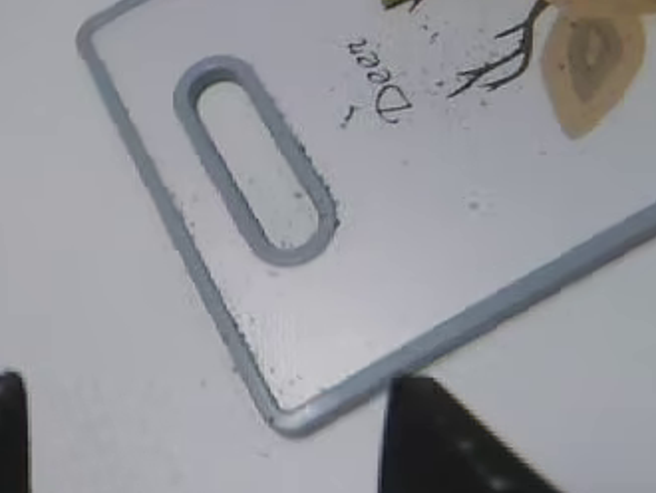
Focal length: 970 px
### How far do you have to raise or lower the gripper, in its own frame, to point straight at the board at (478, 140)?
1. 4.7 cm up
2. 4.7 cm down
2

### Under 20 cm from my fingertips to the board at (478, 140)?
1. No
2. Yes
1

